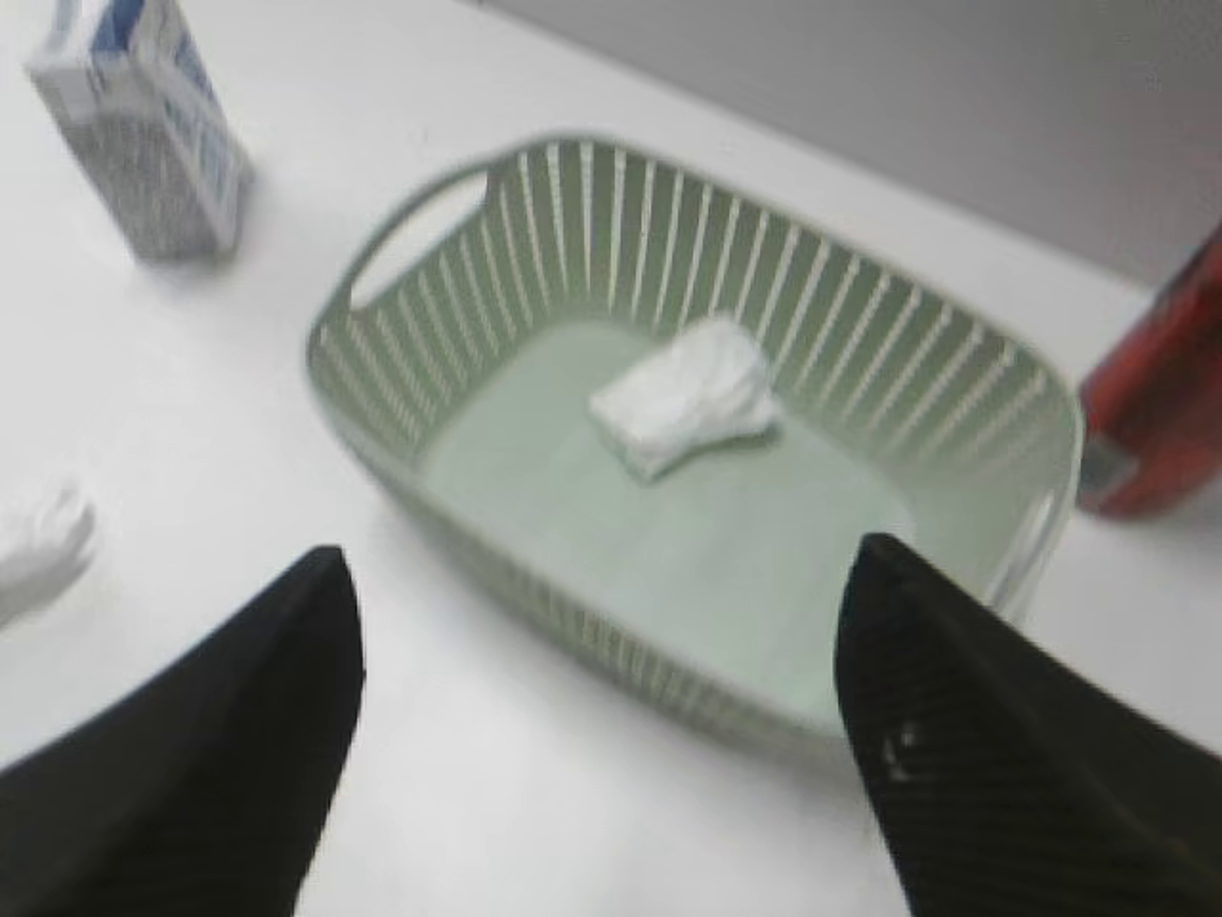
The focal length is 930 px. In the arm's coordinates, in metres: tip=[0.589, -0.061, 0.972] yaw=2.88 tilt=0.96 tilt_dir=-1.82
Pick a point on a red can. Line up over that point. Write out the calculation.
Red can: pixel (1159, 384)
Going straight down, the gripper lands at: (613, 822)
Error right in the picture ≈ 0.172 m
Error up in the picture ≈ 0.116 m
Picture right, in the arm's axes = (cos(yaw), sin(yaw)) = (cos(2.88), sin(2.88)) = (-0.966, 0.259)
Picture up, in the arm's axes = (-sin(yaw), cos(yaw)) = (-0.259, -0.966)
Move = error right * picture right + error up * picture up = 0.172 * (-0.966, 0.259) + 0.116 * (-0.259, -0.966) = (-0.196, -0.068) m
Goal = tip + move = (0.589, -0.061) + (-0.196, -0.068) = (0.393, -0.129) m
Distance to move = sqrt((-0.196)^2 + (-0.068)^2) = 0.207 m
Lined up before moving (within 0.02 m)? 0.207 >= 0.02, so no
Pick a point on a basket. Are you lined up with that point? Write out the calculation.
Basket: pixel (995, 432)
Going straight down, the gripper lands at: (613, 822)
Error right in the picture ≈ 0.120 m
Error up in the picture ≈ 0.102 m
Picture right, in the arm's axes = (cos(yaw), sin(yaw)) = (cos(2.88), sin(2.88)) = (-0.966, 0.259)
Picture up, in the arm's axes = (-sin(yaw), cos(yaw)) = (-0.259, -0.966)
Move = error right * picture right + error up * picture up = 0.120 * (-0.966, 0.259) + 0.102 * (-0.259, -0.966) = (-0.142, -0.067) m
Goal = tip + move = (0.589, -0.061) + (-0.142, -0.067) = (0.447, -0.128) m
Distance to move = sqrt((-0.142)^2 + (-0.067)^2) = 0.157 m
Lined up (within 0.02 m)? 0.157 >= 0.02, so no
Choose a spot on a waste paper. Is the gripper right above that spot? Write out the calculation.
Waste paper: pixel (684, 392)
Going straight down, the gripper lands at: (613, 822)
Error right in the picture ≈ 0.028 m
Error up in the picture ≈ 0.138 m
Picture right, in the arm's axes = (cos(yaw), sin(yaw)) = (cos(2.88), sin(2.88)) = (-0.966, 0.259)
Picture up, in the arm's axes = (-sin(yaw), cos(yaw)) = (-0.259, -0.966)
Move = error right * picture right + error up * picture up = 0.028 * (-0.966, 0.259) + 0.138 * (-0.259, -0.966) = (-0.063, -0.126) m
Goal = tip + move = (0.589, -0.061) + (-0.063, -0.126) = (0.526, -0.187) m
Distance to move = sqrt((-0.063)^2 + (-0.126)^2) = 0.141 m
Lined up (within 0.02 m)? 0.141 >= 0.02, so no
